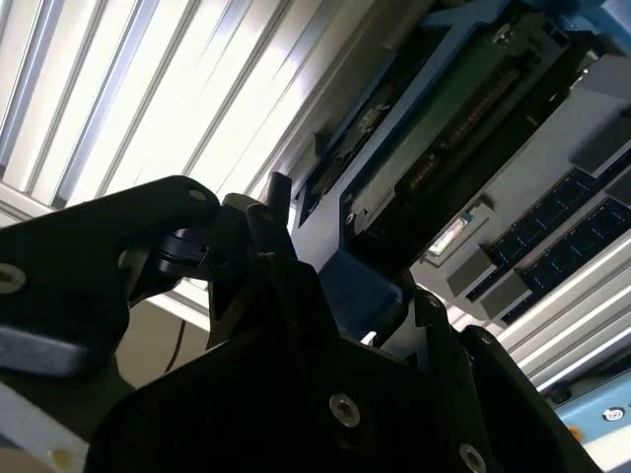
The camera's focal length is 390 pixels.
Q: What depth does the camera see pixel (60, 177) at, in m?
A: 0.253 metres or so.
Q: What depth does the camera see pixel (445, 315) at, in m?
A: 0.114 metres or so.
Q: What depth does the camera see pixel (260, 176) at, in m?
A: 0.252 metres or so.
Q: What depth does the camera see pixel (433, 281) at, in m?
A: 0.281 metres or so.
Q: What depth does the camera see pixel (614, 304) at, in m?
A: 0.304 metres or so.
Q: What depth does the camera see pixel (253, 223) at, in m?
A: 0.112 metres or so.
